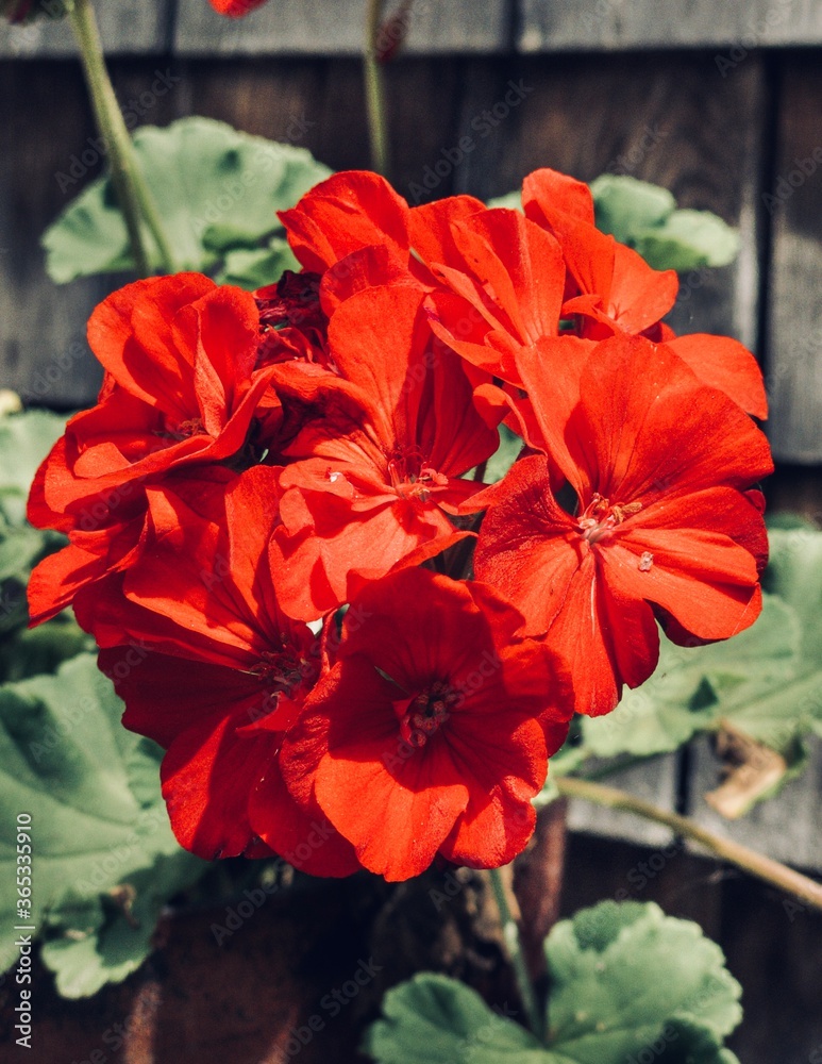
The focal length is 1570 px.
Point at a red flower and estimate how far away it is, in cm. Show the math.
Pixel: (213, 670)
Edges: (178, 498), (251, 855)
Apparent size = √((251 − 178)² + (855 − 498)²) = 364 px
Real size ≈ 4.9 cm
Distance from the camera = focal length × real size / apparent size = 1570 × 4.9 / 364 = 21.1 cm
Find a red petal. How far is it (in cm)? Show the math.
Pixel: (214, 785)
Edges: (203, 857), (224, 716)
Apparent size = √((224 − 203)² + (857 − 716)²) = 143 px
Real size ≈ 1.9 cm
Distance from the camera = focal length × real size / apparent size = 1570 × 1.9 / 143 = 20.9 cm
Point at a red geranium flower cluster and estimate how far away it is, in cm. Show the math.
Pixel: (401, 521)
Edges: (124, 718), (731, 341)
Apparent size = √((731 − 124)² + (718 − 341)²) = 715 px
Real size ≈ 9.5 cm
Distance from the camera = focal length × real size / apparent size = 1570 × 9.5 / 715 = 20.9 cm
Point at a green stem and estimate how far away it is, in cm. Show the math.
Pixel: (516, 953)
Edges: (492, 868), (539, 1038)
Apparent size = √((539 − 492)² + (1038 − 868)²) = 176 px
Real size ≈ 3.2 cm
Distance from the camera = focal length × real size / apparent size = 1570 × 3.2 / 176 = 28.5 cm
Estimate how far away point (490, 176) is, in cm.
37.7
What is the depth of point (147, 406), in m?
0.225
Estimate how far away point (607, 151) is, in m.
0.371
